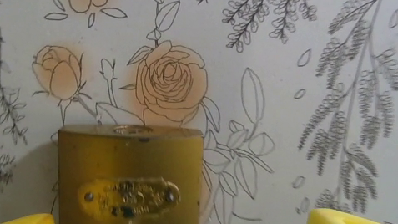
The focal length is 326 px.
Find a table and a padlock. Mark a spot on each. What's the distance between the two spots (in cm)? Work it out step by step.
Table: pixel (323, 9), depth ~ 11.7 cm
Padlock: pixel (129, 197), depth ~ 10.4 cm
Difference across the image ~ 9.4 cm
Depth difference = 11.7 - 10.4 = 1.3 cm
Distance = sqrt(difference across the image**2 + depth difference**2) = sqrt(9.4**2 + 1.3**2) = 9.5 cm
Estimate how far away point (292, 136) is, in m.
0.124
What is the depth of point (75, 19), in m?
0.112
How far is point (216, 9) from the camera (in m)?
0.115
